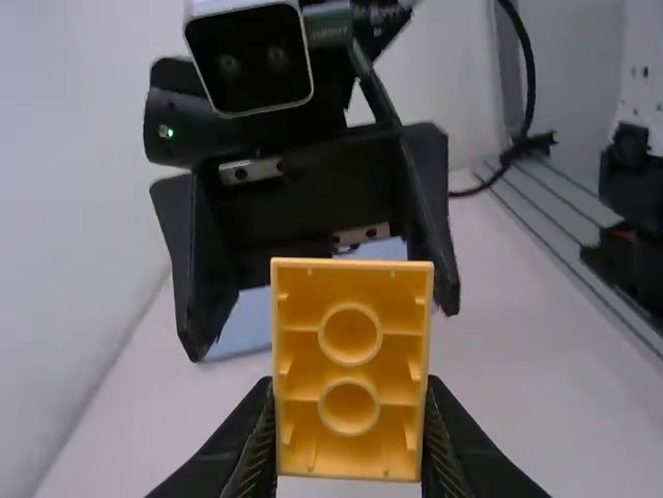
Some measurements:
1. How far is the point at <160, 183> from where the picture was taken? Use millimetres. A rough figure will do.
166
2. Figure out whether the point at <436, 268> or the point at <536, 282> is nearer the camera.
point at <436, 268>
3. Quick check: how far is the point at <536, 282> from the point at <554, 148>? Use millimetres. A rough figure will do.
533
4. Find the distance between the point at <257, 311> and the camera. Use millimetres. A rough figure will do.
648
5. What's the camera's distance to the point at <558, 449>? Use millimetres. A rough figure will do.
342
